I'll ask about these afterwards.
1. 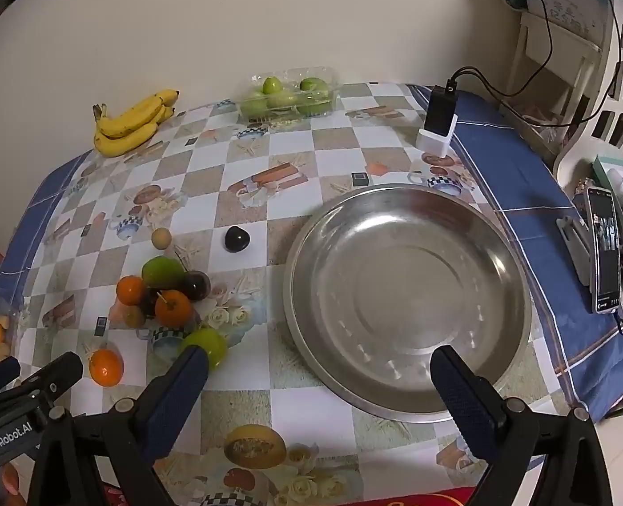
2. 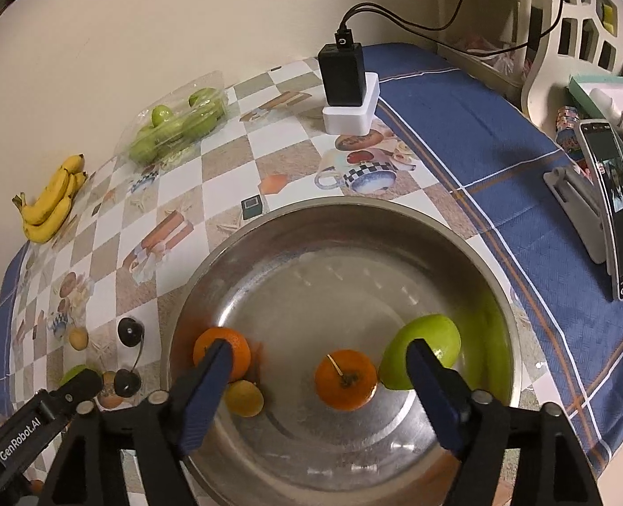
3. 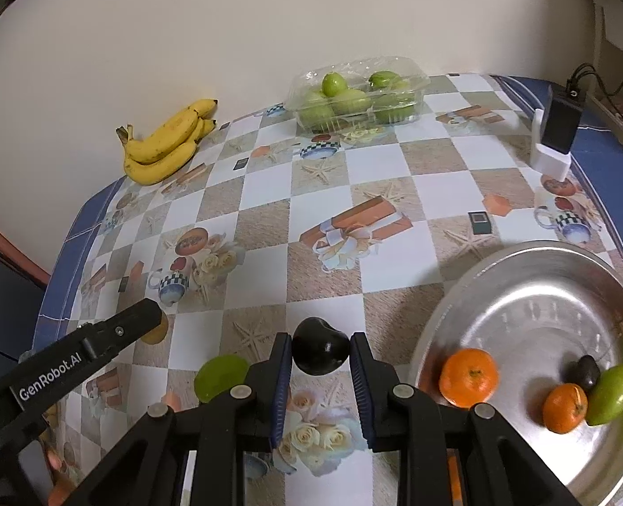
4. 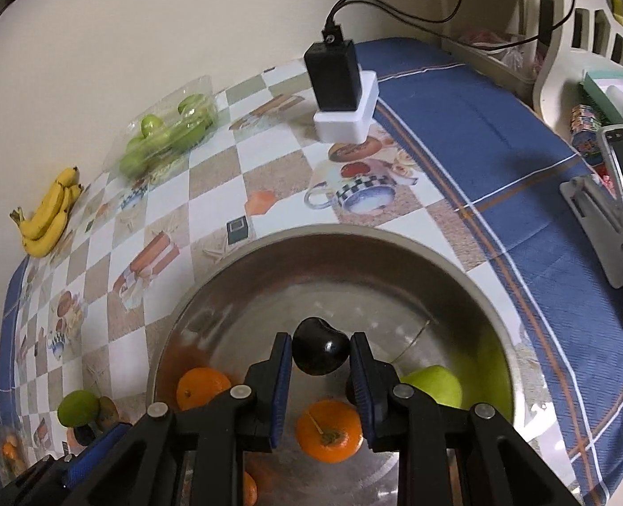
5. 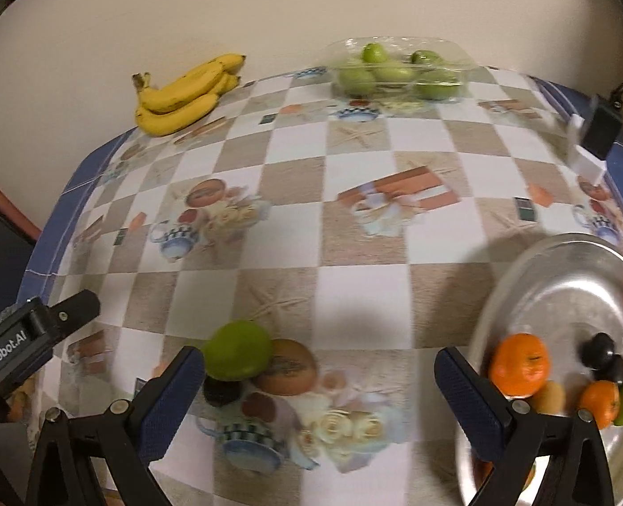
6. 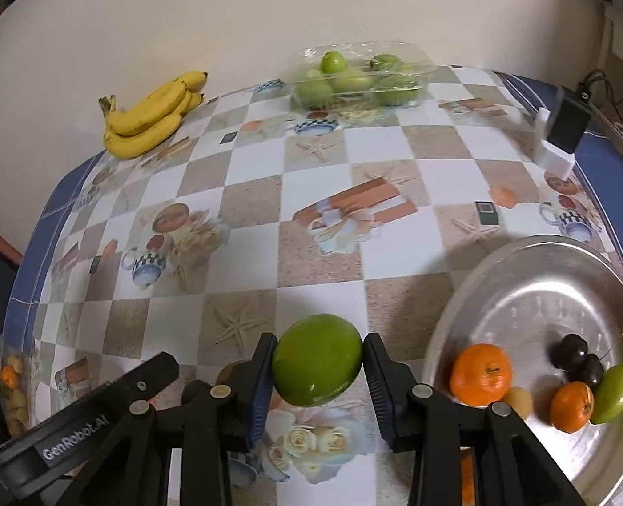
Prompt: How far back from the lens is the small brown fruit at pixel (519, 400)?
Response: Relative to the camera, the small brown fruit at pixel (519, 400) sits at a depth of 0.114 meters.

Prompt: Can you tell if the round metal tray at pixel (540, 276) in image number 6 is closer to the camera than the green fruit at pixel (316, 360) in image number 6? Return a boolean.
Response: False

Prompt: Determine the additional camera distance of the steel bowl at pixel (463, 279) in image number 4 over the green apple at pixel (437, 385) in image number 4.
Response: Along the viewing axis, the steel bowl at pixel (463, 279) in image number 4 lies beyond the green apple at pixel (437, 385) in image number 4 by 0.023 meters.

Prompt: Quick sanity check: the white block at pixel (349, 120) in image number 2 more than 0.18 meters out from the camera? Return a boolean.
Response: True

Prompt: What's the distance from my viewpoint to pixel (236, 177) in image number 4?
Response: The camera sees pixel (236, 177) in image number 4 at a depth of 0.275 meters.

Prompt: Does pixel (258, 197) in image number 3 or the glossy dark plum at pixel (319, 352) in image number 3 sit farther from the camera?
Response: When pixel (258, 197) in image number 3 and the glossy dark plum at pixel (319, 352) in image number 3 are compared by camera distance, the farther is pixel (258, 197) in image number 3.

